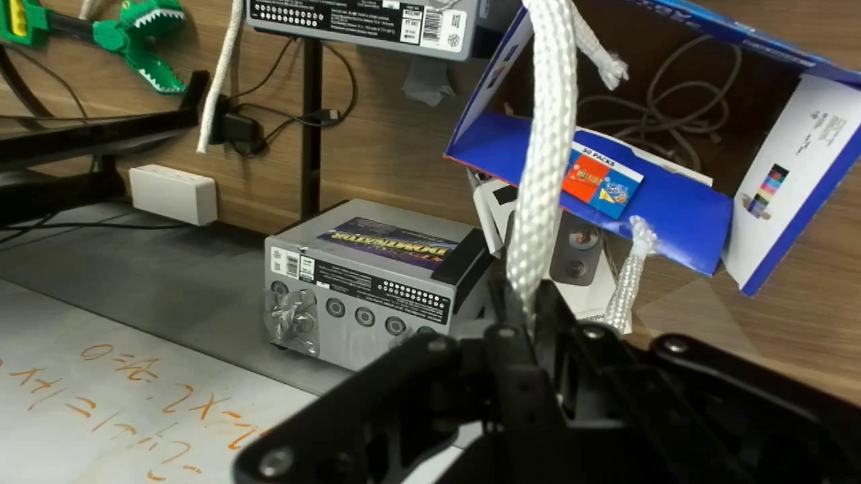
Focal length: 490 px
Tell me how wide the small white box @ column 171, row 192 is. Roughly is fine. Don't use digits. eighty-one millimetres
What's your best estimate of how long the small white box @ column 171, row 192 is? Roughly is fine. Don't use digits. one hundred fifty-six millimetres
